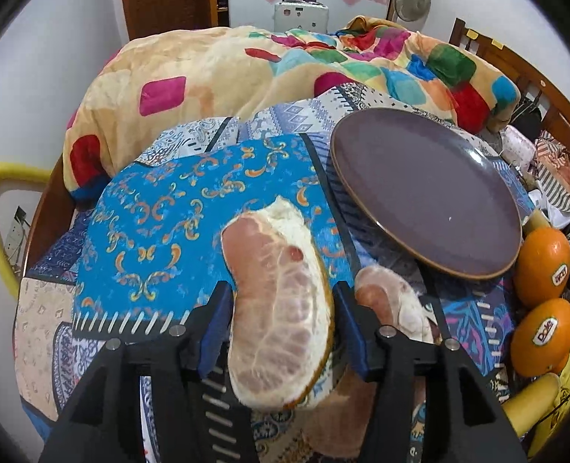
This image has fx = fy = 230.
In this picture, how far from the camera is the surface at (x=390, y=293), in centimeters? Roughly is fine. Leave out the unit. 10
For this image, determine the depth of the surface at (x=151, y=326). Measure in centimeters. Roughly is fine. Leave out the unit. 11
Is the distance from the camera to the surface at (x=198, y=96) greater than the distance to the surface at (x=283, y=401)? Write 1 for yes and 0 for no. 1
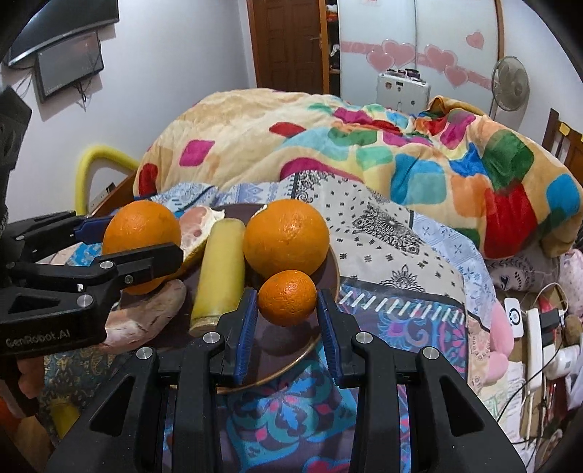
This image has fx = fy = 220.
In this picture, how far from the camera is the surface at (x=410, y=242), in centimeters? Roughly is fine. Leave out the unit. 22
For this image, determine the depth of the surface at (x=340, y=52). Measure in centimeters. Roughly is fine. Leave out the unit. 127
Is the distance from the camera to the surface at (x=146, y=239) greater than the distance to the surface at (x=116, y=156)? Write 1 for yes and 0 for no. 0
